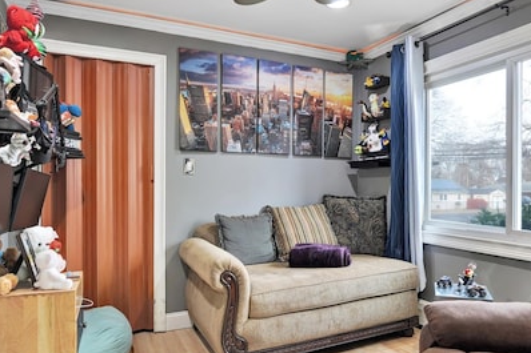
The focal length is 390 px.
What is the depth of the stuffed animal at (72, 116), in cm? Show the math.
Edge pixels: (70, 103), (70, 131)
True size ≈ 17.2 cm
Size in the image = 131 - 103 = 28 px
Depth = focal length · true size / size in the image = 390 · 17.2 / 28 = 239.6 cm
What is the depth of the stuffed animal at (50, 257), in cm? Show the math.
Edge pixels: (39, 225), (54, 289)
True size ≈ 29.5 cm
Size in the image = √((54 - 39)² + (289 - 225)²) = 66 px
Depth = focal length · true size / size in the image = 390 · 29.5 / 66 = 174.3 cm
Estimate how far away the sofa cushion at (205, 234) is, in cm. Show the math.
Edge pixels: (191, 234), (219, 235)
True size ≈ 22.7 cm
Size in the image = √((219 - 191)² + (235 - 234)²) = 28 px
Depth = focal length · true size / size in the image = 390 · 22.7 / 28 = 316.2 cm
